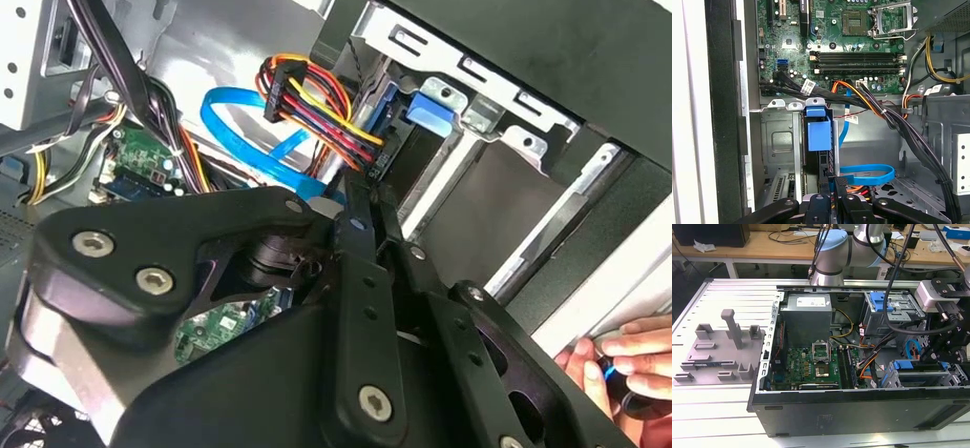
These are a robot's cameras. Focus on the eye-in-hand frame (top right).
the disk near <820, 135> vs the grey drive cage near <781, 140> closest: The disk.
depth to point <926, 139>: 0.271 metres.
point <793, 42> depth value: 0.298 metres.
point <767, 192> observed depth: 0.263 metres.
